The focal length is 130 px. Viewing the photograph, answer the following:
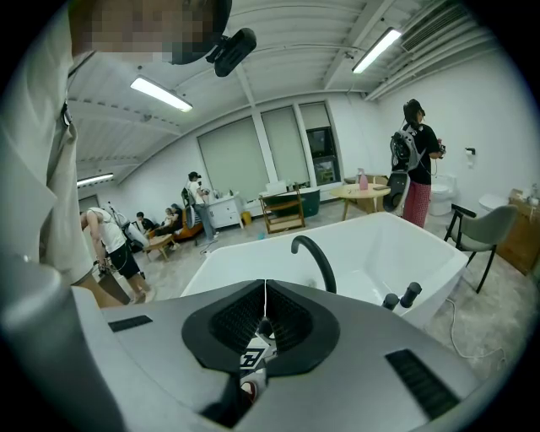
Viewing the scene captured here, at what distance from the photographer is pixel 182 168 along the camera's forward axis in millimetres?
2948

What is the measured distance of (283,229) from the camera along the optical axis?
7.295ft

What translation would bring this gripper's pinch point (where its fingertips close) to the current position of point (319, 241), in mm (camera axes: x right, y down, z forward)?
(393, 135, 817)

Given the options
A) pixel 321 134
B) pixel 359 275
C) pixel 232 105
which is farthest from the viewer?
pixel 321 134

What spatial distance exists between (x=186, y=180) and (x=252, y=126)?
221.0cm

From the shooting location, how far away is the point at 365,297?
69.3cm

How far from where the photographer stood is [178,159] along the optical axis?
2872 millimetres

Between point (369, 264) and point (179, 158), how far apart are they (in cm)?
428.0

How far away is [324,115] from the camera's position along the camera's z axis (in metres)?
2.523

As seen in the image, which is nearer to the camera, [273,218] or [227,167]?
[273,218]

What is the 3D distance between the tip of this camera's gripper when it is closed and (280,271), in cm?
95.2

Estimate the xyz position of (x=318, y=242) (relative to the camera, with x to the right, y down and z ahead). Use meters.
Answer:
(0.381, 0.195, 0.927)

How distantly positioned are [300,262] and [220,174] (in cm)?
296.1

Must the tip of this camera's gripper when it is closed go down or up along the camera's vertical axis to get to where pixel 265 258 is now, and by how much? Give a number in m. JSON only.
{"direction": "down", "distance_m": 0.274}

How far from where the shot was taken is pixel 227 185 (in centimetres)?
314.8

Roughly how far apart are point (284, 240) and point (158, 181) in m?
4.201

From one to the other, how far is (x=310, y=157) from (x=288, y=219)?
161.7 centimetres

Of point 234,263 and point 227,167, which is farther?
point 227,167

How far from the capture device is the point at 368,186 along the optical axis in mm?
1095

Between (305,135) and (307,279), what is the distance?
116.41 inches

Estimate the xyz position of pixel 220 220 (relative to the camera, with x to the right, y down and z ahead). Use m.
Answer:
(-1.121, 0.084, 2.893)

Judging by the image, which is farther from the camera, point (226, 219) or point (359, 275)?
point (226, 219)

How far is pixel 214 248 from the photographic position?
7.627ft

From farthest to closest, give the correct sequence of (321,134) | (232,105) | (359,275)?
1. (321,134)
2. (232,105)
3. (359,275)

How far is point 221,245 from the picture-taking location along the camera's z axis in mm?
2384

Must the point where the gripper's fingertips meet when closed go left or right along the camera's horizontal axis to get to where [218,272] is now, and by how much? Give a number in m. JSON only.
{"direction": "left", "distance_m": 0.392}

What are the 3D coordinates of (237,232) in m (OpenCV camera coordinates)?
(-0.686, 0.342, 2.778)
